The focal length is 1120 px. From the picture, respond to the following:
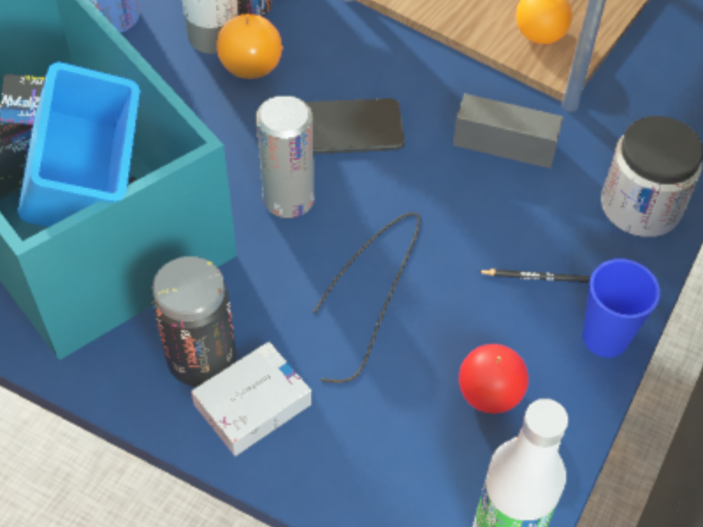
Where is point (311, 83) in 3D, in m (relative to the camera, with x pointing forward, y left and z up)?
(1.281, 0.045, 0.205)

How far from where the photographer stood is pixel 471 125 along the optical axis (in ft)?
3.924

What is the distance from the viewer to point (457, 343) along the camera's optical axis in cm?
108.7

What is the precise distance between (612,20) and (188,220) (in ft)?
1.974

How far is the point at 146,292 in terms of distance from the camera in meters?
1.086

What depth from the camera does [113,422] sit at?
103.4 centimetres

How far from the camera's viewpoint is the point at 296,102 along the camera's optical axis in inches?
42.61

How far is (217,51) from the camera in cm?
130.3

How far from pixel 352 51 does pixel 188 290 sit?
463 millimetres

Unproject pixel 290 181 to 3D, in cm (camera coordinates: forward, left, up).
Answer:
(111.7, 6.0, 8.1)

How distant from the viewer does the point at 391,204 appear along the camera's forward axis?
118.3cm

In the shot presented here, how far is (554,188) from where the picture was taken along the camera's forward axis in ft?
3.935

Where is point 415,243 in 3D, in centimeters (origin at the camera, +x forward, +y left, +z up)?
(115.5, -6.6, 2.1)

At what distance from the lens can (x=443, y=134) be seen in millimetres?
1241

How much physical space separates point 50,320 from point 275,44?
0.414 meters
